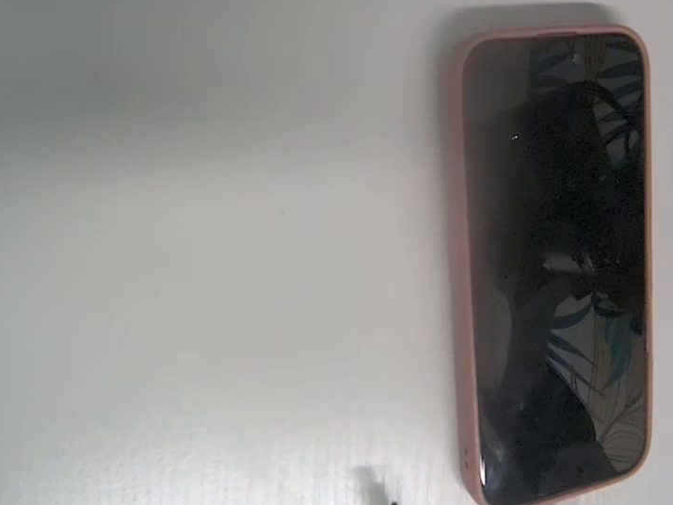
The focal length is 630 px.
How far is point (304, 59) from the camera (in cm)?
18.6
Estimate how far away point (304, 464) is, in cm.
19.6
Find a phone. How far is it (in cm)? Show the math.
Position in the image: (544, 90)
Edge pixels: (544, 31), (562, 497)
Span in the image = sqrt((562 - 544)^2 + (497 - 31)^2) = 466 px
Actual span ≈ 14.6 cm
Distance from the camera = focal length * actual span / span in the image = 630 * 14.6 / 466 = 19.7 cm
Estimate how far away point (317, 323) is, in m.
0.19
